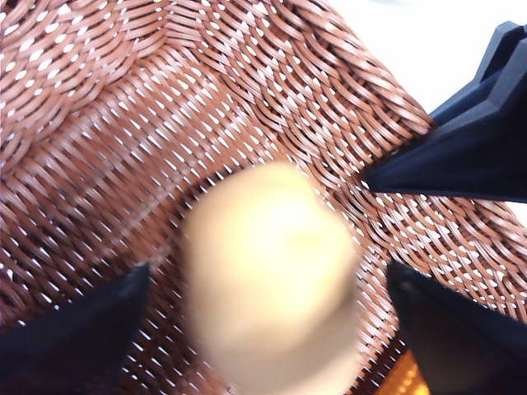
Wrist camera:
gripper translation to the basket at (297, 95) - right: 1.5 centimetres, up: 5.3 centimetres, forward: 9.1 centimetres
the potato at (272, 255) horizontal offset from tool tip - right: 0.1 centimetres
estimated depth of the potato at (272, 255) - 15.4 centimetres
